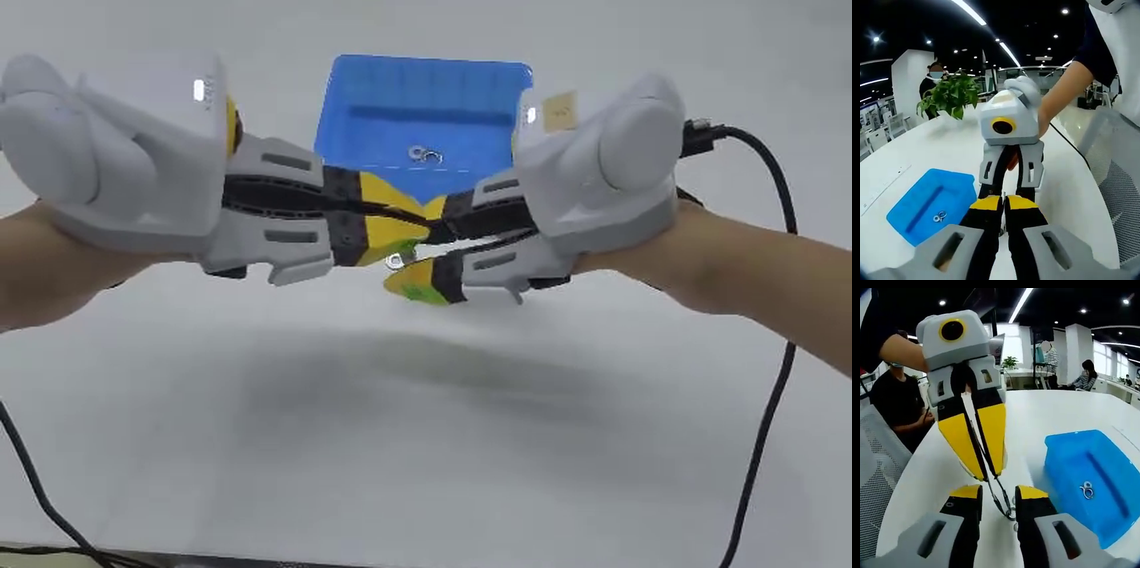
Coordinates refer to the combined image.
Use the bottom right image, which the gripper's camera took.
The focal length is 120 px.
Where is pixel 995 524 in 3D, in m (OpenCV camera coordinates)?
(-0.006, 0.111, 0.110)

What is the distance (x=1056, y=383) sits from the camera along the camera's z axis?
2174 millimetres

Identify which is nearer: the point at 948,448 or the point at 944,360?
the point at 944,360

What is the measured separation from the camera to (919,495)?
139 millimetres

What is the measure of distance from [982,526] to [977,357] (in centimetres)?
19.9

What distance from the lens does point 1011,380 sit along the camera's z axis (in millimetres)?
3072

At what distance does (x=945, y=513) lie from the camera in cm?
5.9

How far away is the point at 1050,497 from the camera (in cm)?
13.6

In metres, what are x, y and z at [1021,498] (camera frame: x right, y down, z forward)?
(0.016, 0.053, 0.081)

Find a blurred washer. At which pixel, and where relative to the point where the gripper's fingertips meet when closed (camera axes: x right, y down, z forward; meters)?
(1010, 511), offset (0.008, 0.037, -0.001)

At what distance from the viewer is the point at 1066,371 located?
3748mm

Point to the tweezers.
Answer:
(982, 446)

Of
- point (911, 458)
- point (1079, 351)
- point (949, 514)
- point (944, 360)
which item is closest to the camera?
point (949, 514)

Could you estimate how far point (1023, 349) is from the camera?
361.2 cm

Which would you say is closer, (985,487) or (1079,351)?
(985,487)

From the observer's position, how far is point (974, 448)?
0.240 feet

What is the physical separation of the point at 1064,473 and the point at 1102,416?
15.33 inches

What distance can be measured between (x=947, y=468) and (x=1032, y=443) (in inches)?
6.75

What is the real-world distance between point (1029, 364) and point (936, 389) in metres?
4.454
